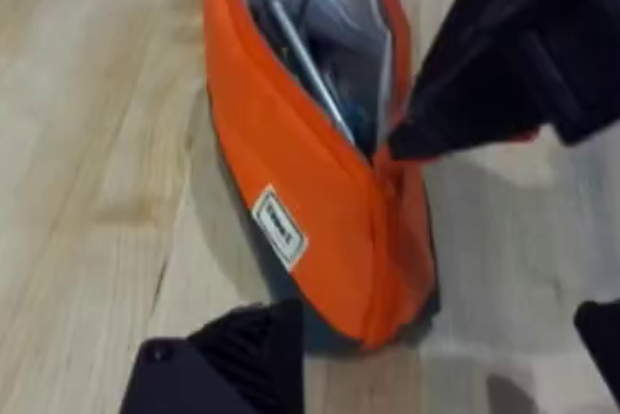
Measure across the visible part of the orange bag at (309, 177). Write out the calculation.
True size ≈ 15.5 cm
Edges: (207, 72), (427, 298)
Size in the image = sqrt((427 - 207)^2 + (298 - 72)^2) = 315 px
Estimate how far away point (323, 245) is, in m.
0.255
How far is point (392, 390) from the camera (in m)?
0.288
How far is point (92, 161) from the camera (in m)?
0.352
